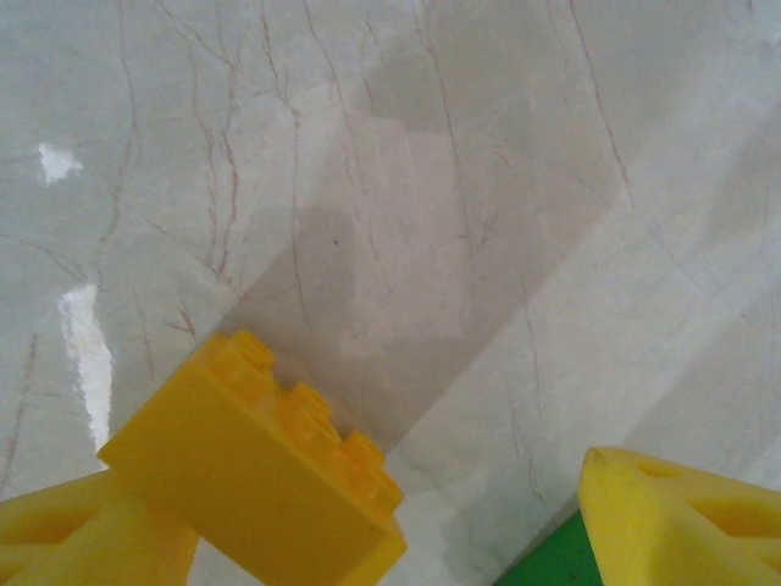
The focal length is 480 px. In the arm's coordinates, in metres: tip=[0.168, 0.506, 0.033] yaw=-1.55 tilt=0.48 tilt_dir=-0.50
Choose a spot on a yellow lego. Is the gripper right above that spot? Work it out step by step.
Yellow lego: pixel (256, 476)
Where the gripper would land: (392, 475)
Gap right in the picture: about -0.025 m
Gap up in the picture: about 0.007 m
Picture right, in the arm's axes = (cos(yaw), sin(yaw)) = (cos(-1.55), sin(-1.55)) = (0.021, -1.000)
Picture up, in the arm's axes = (-sin(yaw), cos(yaw)) = (1.000, 0.021)
Move = gap right * picture right + gap up * picture up = -0.025 * (0.021, -1.000) + 0.007 * (1.000, 0.021) = (0.006, 0.025) m
New position = tip + move = (0.168, 0.506) + (0.006, 0.025) = (0.174, 0.531) m
Distance to move = sqrt(0.006^2 + 0.025^2) = 0.026 m
Lined up (within 0.02 m)? 0.026 >= 0.02, so no
